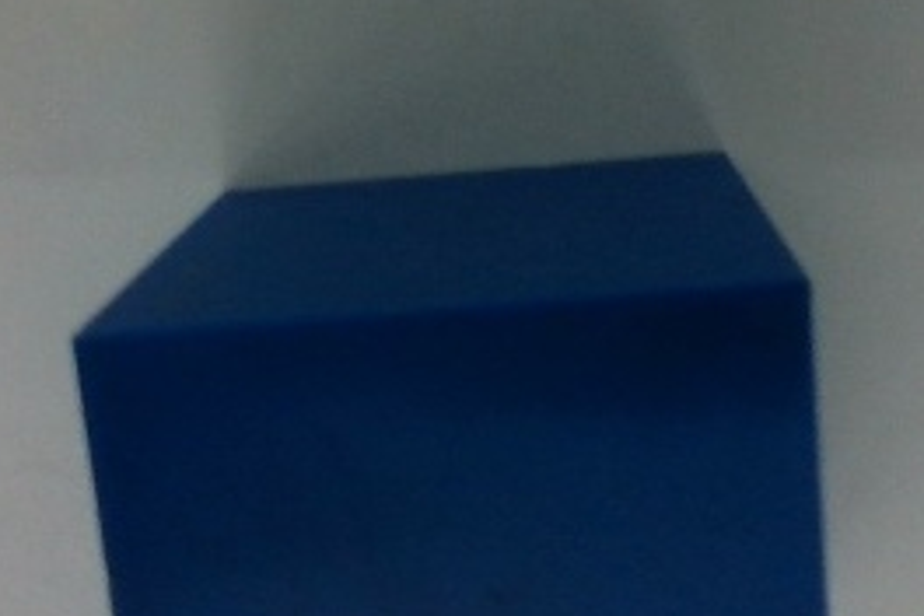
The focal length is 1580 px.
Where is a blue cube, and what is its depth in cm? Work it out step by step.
Position in the image: (453, 379)
Edges: (106, 544), (815, 502)
Apparent size = sqrt((815 - 106)**2 + (544 - 502)**2) = 710 px
Physical size ~ 5.1 cm
Distance = focal length * physical size / apparent size = 1580 * 5.1 / 710 = 11.3 cm
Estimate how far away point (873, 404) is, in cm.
16.4
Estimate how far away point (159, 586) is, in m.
0.114
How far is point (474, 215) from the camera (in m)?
0.139
